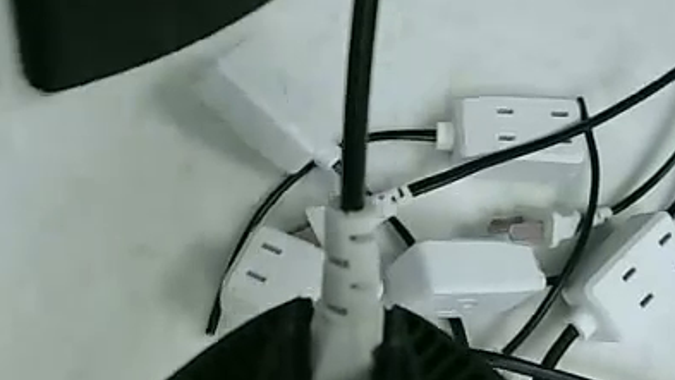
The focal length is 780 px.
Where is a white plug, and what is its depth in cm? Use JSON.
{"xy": [443, 279], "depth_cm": 25.7}
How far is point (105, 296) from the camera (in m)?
0.274
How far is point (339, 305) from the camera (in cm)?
12.3
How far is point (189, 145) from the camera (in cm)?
30.4
